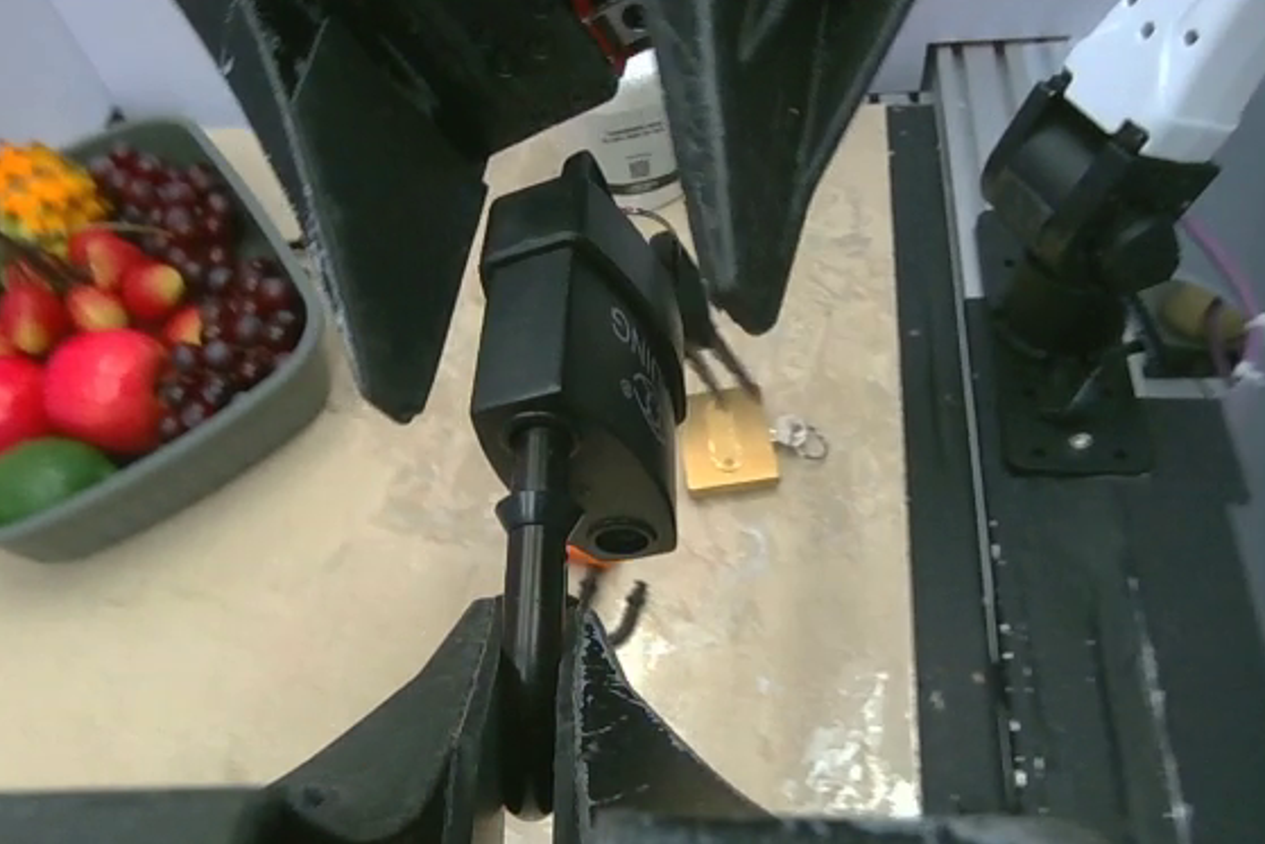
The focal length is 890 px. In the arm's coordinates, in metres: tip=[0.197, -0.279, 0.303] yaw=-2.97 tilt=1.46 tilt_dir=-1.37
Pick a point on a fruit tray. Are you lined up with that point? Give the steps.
Fruit tray: at (195, 462)
Where the gripper would land if it went straight down: (535, 625)
Gap right in the picture ≈ -0.264 m
Gap up in the picture ≈ 0.235 m
Picture right, in the arm's axes = (cos(yaw), sin(yaw)) = (cos(-2.97), sin(-2.97)) = (-0.985, -0.171)
Picture up, in the arm's axes = (-sin(yaw), cos(yaw)) = (0.171, -0.985)
Move = gap right · picture right + gap up · picture up = -0.264 · (-0.985, -0.171) + 0.235 · (0.171, -0.985) = (0.300, -0.186) m
Goal = tip + move = (0.197, -0.279) + (0.300, -0.186) = (0.497, -0.465) m
Length of the move = √(0.300² + (-0.186)²) = 0.353 m
Lined up (within 0.02 m)? 0.353 ≥ 0.02, so no
